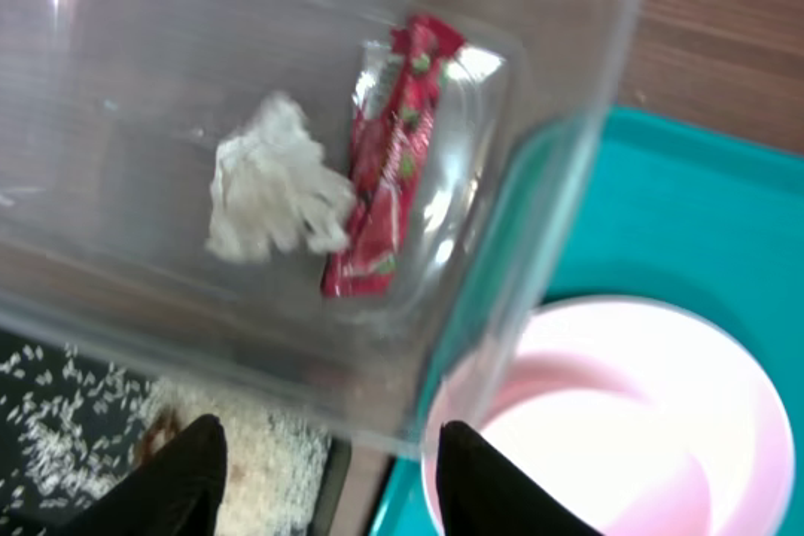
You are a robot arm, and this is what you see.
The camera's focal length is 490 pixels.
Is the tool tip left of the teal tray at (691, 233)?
yep
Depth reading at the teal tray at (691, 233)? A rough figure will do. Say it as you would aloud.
twenty-five centimetres
